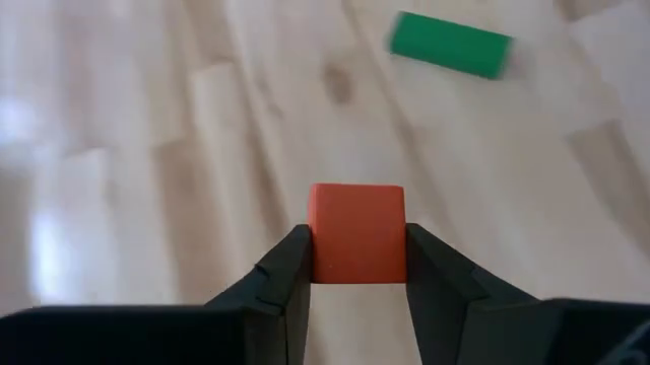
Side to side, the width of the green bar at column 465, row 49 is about three centimetres.
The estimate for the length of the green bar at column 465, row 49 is seven centimetres.
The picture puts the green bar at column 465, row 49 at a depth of twenty-one centimetres.
